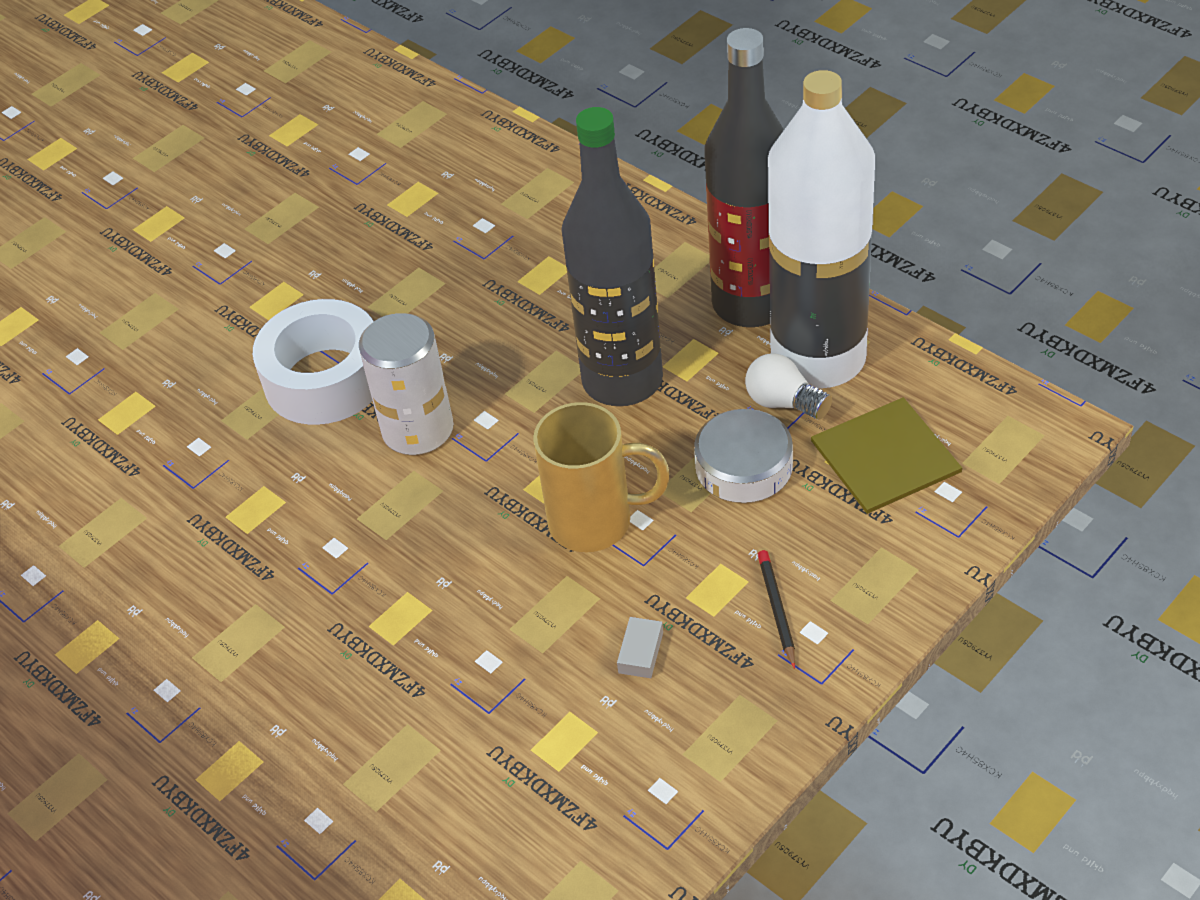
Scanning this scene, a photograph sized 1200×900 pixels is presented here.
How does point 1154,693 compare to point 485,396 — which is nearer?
point 485,396

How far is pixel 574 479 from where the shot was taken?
4.697 ft

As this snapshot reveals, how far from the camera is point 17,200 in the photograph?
6.155 ft

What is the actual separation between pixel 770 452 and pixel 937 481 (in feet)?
0.48

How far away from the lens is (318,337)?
167.7 cm

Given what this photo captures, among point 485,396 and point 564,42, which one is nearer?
point 485,396

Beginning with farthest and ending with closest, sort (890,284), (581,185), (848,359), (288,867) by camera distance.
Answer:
(890,284) > (848,359) > (581,185) > (288,867)

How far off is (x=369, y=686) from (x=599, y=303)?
37.7 centimetres

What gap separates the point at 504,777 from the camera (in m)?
1.37

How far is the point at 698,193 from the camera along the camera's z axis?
111.40 inches

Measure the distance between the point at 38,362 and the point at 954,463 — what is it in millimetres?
877

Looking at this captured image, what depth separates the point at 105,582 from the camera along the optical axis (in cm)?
152.7

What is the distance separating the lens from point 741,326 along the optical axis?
166.5 centimetres

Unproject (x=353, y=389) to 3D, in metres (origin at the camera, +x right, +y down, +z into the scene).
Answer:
(-0.225, -0.055, 1.611)

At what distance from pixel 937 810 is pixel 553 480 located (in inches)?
34.26

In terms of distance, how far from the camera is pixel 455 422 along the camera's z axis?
1615mm

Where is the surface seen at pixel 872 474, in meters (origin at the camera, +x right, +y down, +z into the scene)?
(0.236, 0.021, 1.527)
